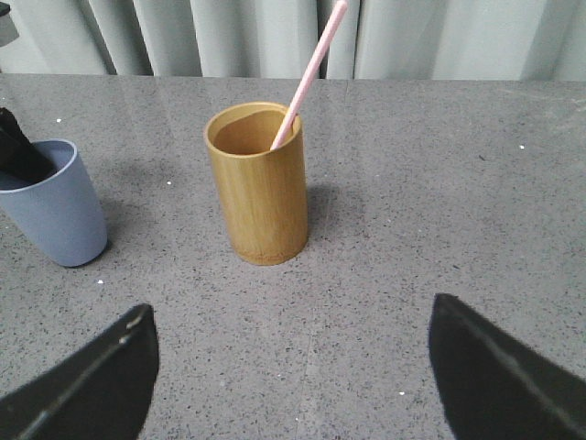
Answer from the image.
Of point (560, 100) and point (245, 59), the one farther from the camera is point (245, 59).
The vector from point (171, 193) to point (16, 396) has a length of 45.0 cm.
Seen from the camera, point (355, 357) lies at a depth of 35.3 cm.
Point (336, 377) is at a depth of 34.2 cm.
The distance between the camera and point (16, 396) comes out to 7.4 cm.
Checking point (297, 60) against point (171, 193), the one with less depth is point (171, 193).
Going straight from point (297, 60) to point (336, 377) covers 48.8 cm.
